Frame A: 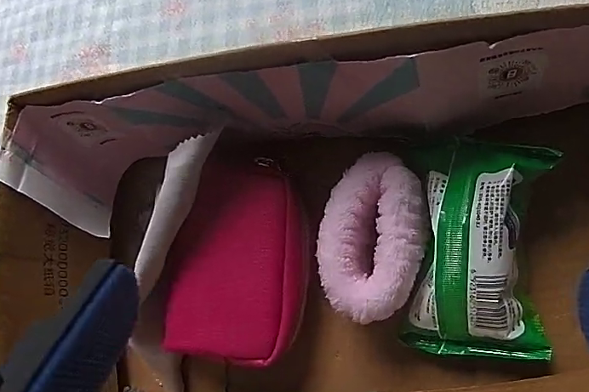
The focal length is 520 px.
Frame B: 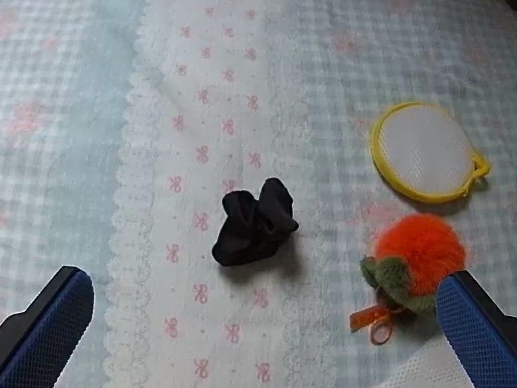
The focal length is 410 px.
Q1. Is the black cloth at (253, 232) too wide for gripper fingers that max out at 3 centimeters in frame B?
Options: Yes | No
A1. Yes

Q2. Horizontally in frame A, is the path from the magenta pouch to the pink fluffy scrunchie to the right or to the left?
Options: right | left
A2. right

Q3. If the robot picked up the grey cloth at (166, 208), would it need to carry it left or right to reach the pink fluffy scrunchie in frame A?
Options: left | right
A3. right

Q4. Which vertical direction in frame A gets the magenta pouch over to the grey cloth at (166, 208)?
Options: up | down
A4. up

